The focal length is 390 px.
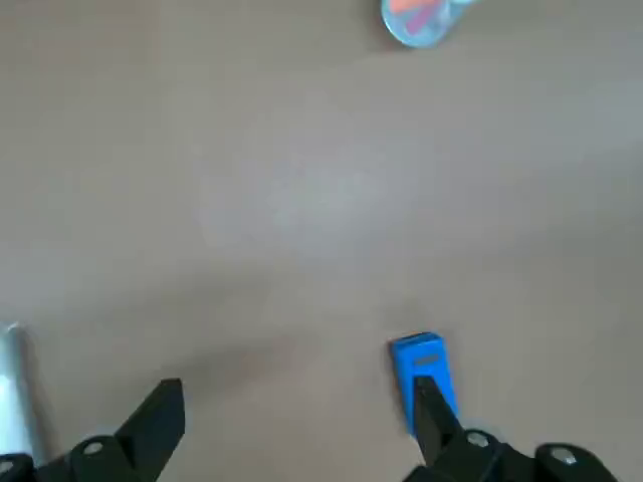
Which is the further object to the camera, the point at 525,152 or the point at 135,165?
the point at 525,152

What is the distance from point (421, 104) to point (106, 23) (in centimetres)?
34.8

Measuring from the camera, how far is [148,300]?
1.348 feet

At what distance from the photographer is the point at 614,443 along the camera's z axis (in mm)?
492

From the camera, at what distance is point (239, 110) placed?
421 mm

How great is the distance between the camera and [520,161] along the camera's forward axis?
467mm

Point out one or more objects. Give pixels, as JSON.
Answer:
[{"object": "eraser", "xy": [422, 373]}]

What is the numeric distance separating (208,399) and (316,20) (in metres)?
0.434

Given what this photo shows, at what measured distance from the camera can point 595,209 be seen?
1.582ft

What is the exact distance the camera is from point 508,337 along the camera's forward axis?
1.536 ft

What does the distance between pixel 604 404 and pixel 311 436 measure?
372 mm

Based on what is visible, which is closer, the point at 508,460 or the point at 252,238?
the point at 508,460

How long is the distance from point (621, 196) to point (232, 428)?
21.55 inches

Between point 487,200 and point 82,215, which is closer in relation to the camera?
point 82,215

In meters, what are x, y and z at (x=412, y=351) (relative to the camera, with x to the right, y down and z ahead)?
(0.097, 0.119, 0.422)

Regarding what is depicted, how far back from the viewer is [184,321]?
1.366ft

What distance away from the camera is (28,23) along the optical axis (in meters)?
0.390

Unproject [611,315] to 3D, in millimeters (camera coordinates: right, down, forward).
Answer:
(365, 93, 488)
